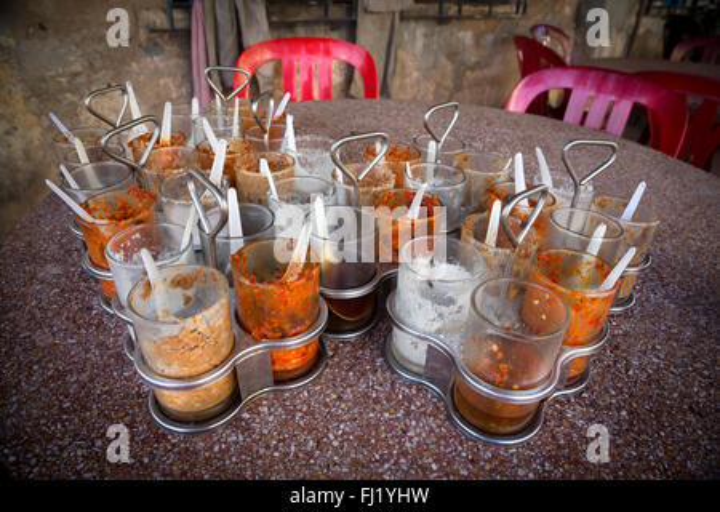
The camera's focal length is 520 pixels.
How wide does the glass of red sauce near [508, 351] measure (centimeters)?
5.3 cm
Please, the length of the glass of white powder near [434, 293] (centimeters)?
8.5 cm
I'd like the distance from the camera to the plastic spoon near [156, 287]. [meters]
0.297 m
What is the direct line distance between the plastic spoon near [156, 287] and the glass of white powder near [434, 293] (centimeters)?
16.3 cm
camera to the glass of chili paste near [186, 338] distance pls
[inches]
11.0 in
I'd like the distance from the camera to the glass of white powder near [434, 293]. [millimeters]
315 mm
